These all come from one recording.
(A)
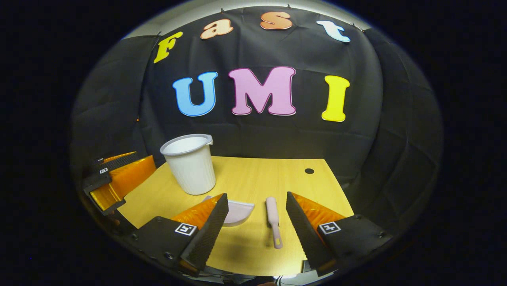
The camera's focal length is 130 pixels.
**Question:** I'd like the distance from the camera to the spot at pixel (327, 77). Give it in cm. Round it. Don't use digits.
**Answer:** thirty-two centimetres

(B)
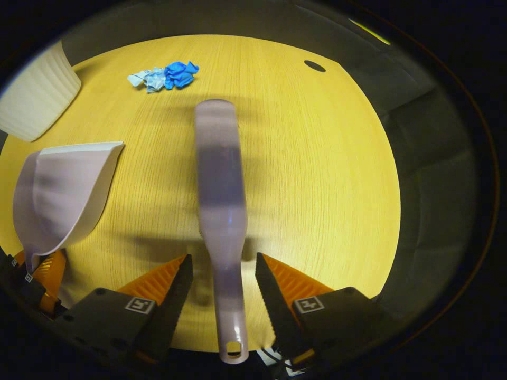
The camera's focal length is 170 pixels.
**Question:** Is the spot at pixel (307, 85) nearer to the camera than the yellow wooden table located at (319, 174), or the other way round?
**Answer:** the yellow wooden table located at (319, 174)

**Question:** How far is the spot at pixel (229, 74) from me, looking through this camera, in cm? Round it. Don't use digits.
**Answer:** eighteen centimetres

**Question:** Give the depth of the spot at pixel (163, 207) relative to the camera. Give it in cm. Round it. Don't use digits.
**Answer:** fourteen centimetres

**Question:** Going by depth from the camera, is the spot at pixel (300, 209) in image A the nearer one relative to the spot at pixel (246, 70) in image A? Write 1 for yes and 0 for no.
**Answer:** 1

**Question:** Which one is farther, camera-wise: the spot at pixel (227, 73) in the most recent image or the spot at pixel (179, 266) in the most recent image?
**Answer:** the spot at pixel (227, 73) in the most recent image

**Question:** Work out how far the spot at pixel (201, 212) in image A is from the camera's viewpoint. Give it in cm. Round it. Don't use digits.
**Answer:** nine centimetres

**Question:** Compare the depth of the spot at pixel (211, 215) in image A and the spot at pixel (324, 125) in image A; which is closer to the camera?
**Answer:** the spot at pixel (211, 215) in image A

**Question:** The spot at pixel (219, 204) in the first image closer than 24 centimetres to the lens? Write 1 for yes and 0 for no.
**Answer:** 1

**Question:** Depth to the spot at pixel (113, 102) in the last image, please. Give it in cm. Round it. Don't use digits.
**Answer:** fourteen centimetres

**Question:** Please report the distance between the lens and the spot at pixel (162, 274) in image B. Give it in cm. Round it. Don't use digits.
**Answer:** nine centimetres

